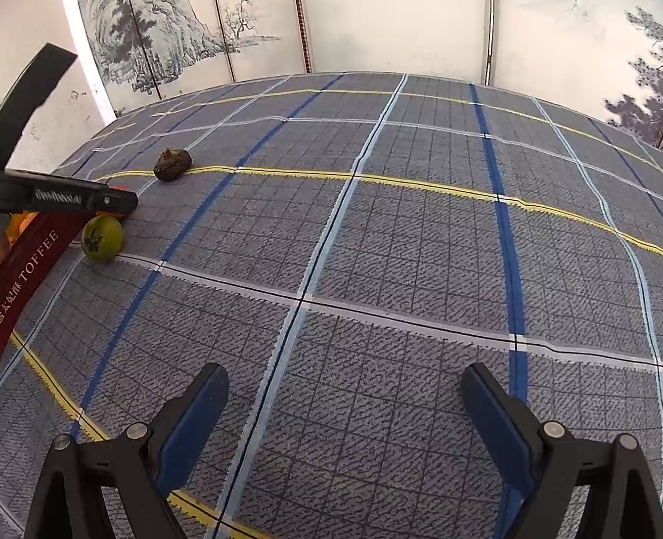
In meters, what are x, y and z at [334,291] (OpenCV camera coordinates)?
(0.001, 0.011, 0.149)

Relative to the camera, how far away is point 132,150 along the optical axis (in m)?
0.358

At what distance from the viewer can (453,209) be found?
0.181 meters

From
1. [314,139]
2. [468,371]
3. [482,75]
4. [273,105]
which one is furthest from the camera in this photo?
[482,75]

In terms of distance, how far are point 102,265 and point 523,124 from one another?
440 mm

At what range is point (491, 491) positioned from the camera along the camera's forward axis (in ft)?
0.259

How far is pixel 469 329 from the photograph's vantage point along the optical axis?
12.7cm

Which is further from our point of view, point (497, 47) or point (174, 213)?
point (497, 47)

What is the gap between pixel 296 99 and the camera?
361 mm

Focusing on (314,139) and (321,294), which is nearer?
(321,294)

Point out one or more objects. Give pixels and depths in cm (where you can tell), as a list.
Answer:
- red tin (25,273)
- green fruit (102,238): 17.7 cm
- brown fruit (172,164): 24.7 cm
- painted folding screen (396,11)

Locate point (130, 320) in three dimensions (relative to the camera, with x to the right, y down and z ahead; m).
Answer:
(-0.121, 0.029, 0.152)

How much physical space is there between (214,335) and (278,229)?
0.254ft

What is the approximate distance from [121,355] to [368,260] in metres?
0.150

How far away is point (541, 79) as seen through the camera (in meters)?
0.498

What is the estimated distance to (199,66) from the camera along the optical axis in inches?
40.04

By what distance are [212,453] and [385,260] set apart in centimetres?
12.6

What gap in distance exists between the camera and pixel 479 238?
16.2cm
